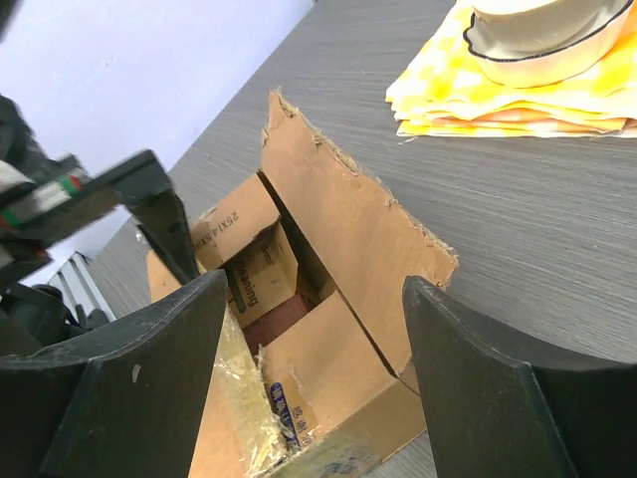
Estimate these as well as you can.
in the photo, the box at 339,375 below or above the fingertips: below
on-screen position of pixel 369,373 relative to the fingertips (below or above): below
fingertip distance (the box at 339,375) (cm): 9.2
